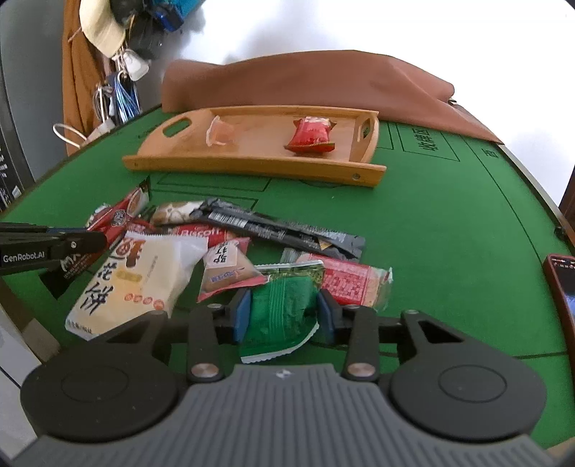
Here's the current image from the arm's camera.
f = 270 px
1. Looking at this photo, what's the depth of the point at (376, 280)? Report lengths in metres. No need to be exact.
0.18
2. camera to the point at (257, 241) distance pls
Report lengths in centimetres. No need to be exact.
23
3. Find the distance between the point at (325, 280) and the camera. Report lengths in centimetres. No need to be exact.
18
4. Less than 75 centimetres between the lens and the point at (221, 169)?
Yep.
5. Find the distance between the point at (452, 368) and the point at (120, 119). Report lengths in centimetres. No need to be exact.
121
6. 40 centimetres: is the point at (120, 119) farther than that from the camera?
Yep.
